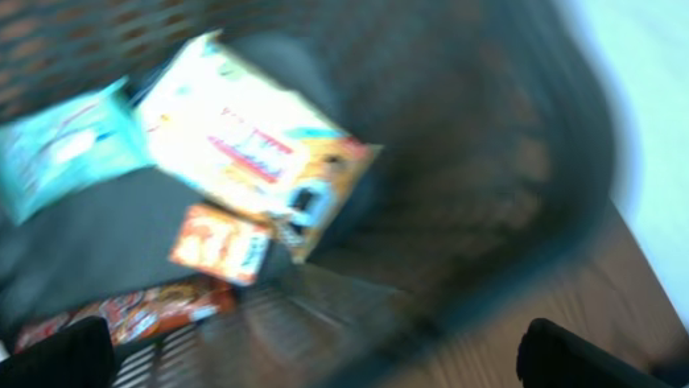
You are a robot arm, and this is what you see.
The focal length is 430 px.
Operator: Would shifting the mint-green pack to the right, in the camera's view, reduce its clearance from the orange packet at (223, 242)?
Robot: yes
Operator: Leave the rightmost of the two items and take the other. Which one gets taken, the mint-green pack or the orange packet at (223, 242)?
Robot: the mint-green pack
